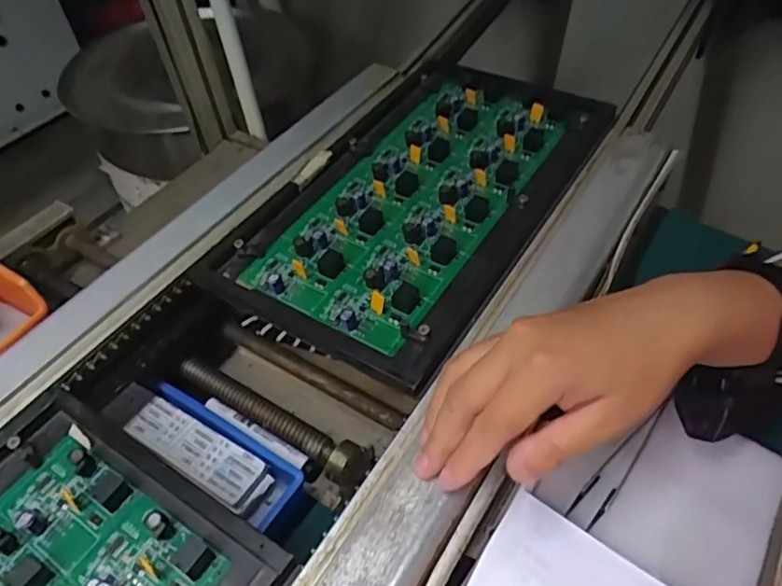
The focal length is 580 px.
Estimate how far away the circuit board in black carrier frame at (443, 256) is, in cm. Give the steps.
Edge pixels: (195, 278), (614, 110)
Real size: about 36.4 cm
Size in the image = sqrt((614 - 195)^2 + (278 - 110)^2) = 451 px
Depth = focal length * real size / size in the image = 580 * 36.4 / 451 = 46.8 cm
